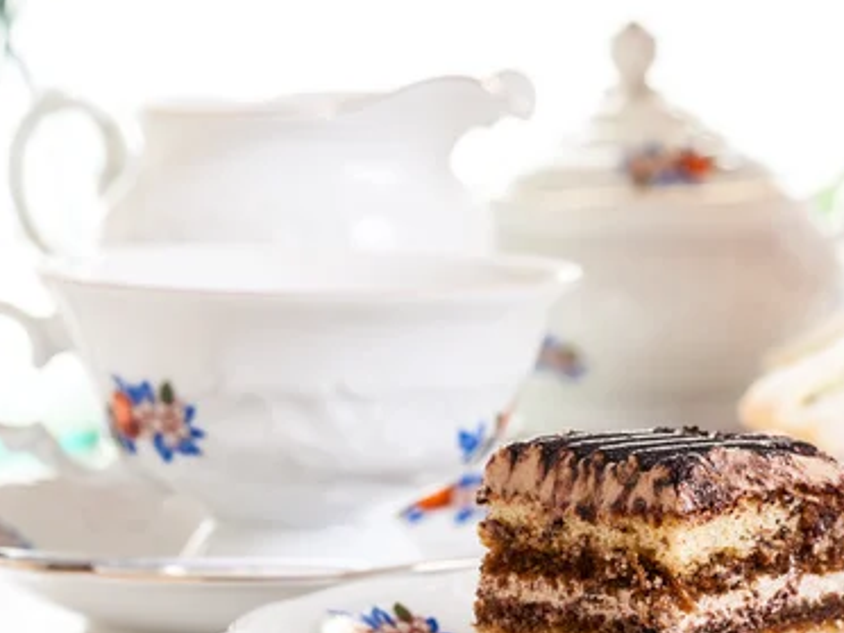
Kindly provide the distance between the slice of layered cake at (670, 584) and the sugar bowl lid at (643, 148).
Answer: Measured point to point, the slice of layered cake at (670, 584) and the sugar bowl lid at (643, 148) are 33.3cm apart.
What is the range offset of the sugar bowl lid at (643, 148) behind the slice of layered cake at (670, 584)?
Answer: The camera's distance to the sugar bowl lid at (643, 148) is greater than its distance to the slice of layered cake at (670, 584) by 31.6cm.
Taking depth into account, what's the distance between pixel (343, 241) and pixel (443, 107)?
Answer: The direct distance between pixel (343, 241) and pixel (443, 107) works out to 3.8cm.
